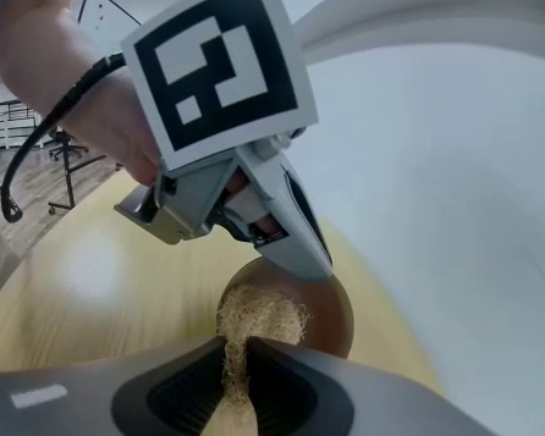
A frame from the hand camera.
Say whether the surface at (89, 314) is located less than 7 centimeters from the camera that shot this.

no

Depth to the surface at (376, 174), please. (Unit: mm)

about 448 millimeters

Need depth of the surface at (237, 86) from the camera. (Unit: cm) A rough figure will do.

about 7 centimeters

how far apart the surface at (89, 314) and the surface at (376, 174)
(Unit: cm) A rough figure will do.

about 58 centimeters

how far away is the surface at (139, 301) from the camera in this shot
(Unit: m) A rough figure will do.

about 0.14 meters

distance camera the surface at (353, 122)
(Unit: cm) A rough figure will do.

about 54 centimeters

